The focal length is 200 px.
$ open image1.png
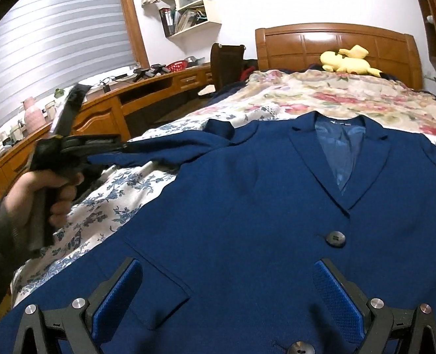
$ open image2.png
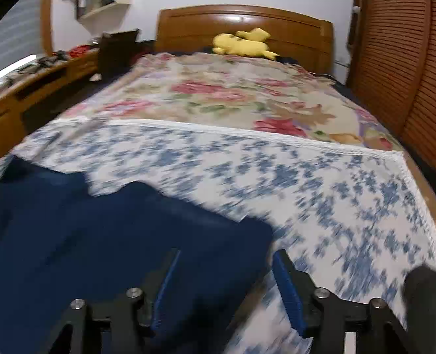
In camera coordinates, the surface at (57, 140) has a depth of 351 mm.
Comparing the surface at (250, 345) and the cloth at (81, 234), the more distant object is the cloth at (81, 234).
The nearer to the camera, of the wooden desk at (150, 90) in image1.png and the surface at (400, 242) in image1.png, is the surface at (400, 242) in image1.png.
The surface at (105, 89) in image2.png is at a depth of 656 mm.
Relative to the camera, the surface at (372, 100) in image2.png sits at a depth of 729 mm.
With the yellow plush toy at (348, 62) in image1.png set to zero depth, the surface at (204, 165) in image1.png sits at -727 mm.
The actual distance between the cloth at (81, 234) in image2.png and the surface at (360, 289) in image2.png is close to 273 mm.
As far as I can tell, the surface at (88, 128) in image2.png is 380 mm from the camera.
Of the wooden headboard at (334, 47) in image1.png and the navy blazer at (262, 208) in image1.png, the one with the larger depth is the wooden headboard.
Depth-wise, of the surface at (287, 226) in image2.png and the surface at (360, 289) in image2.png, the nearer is the surface at (360, 289) in image2.png.
